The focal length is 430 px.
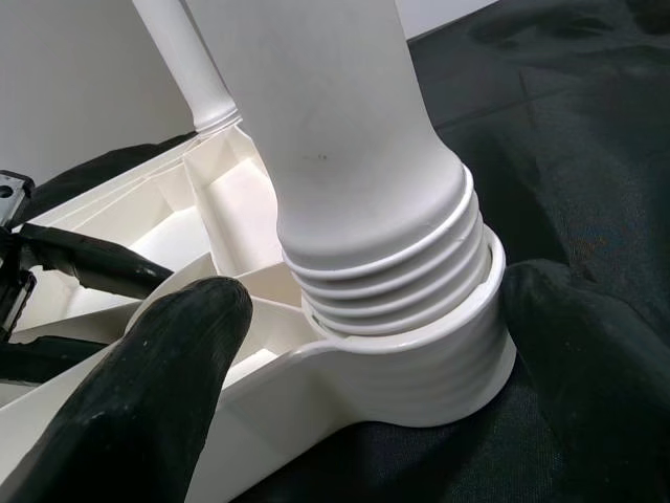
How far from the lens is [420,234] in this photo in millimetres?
80

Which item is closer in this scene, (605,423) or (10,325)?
(605,423)

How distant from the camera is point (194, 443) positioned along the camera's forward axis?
71mm

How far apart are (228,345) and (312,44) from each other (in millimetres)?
59

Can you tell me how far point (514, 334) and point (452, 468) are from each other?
4.4 cm

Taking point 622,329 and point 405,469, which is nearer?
point 622,329

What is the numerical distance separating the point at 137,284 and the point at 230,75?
0.15 metres

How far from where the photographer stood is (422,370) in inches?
3.66

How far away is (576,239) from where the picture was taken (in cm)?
14.5

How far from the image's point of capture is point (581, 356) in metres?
0.07

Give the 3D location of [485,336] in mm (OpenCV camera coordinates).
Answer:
(33, 20, 92)

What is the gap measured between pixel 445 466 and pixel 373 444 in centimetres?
2.1

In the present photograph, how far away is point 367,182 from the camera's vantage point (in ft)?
0.26

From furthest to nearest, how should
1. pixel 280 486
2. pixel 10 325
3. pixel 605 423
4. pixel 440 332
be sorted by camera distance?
1. pixel 10 325
2. pixel 280 486
3. pixel 440 332
4. pixel 605 423

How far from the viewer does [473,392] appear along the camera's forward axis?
104 mm

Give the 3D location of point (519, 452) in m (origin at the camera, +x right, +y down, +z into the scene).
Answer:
(0.045, 0.050, 0.102)

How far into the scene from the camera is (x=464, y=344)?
9.0cm

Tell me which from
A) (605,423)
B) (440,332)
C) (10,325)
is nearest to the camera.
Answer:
(605,423)

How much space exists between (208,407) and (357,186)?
1.94 inches

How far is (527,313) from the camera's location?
82mm

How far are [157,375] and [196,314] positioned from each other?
1.6 centimetres

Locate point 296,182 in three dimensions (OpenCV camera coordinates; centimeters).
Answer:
(-0.8, -1.3, 8.5)

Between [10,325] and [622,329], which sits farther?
[10,325]
